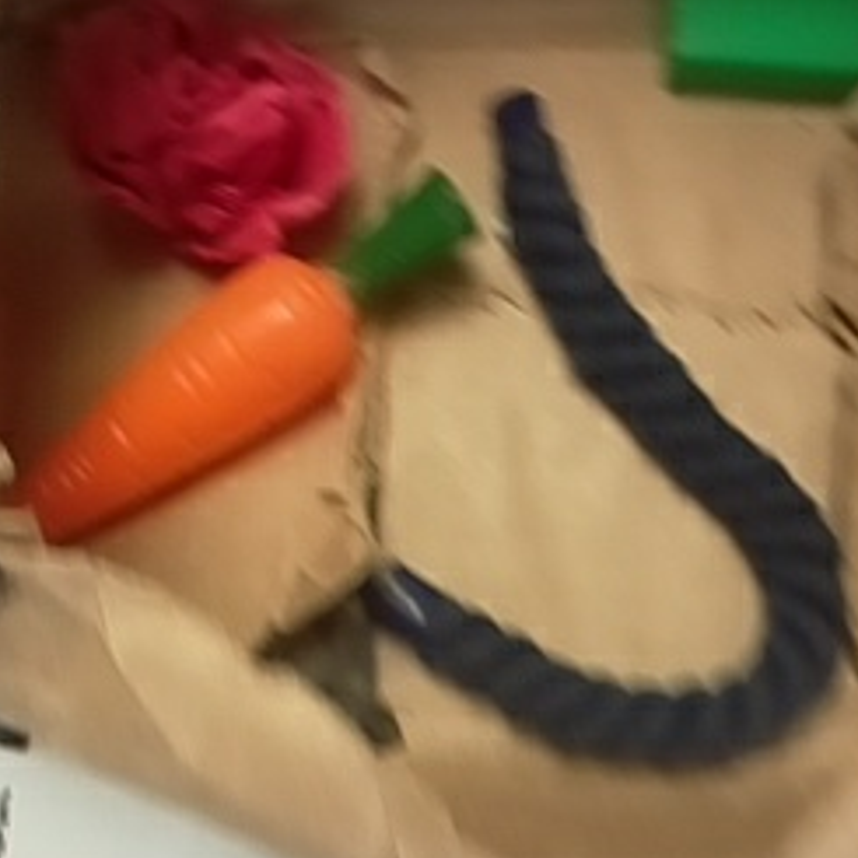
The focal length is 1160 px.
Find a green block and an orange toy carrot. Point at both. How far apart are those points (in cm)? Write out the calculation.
Green block: at (765, 26), depth: about 25.7 cm
Orange toy carrot: at (257, 358), depth: about 23.1 cm
Gap in the image plane: about 13.6 cm
Depth gap = 25.7 - 23.1 = 2.6 cm
Distance = sqrt(gap in the image plane^2 + depth gap^2) = sqrt(13.6^2 + 2.6^2) = 13.8 cm
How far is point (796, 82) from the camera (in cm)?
26.1
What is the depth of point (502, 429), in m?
0.254
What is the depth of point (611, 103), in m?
0.266
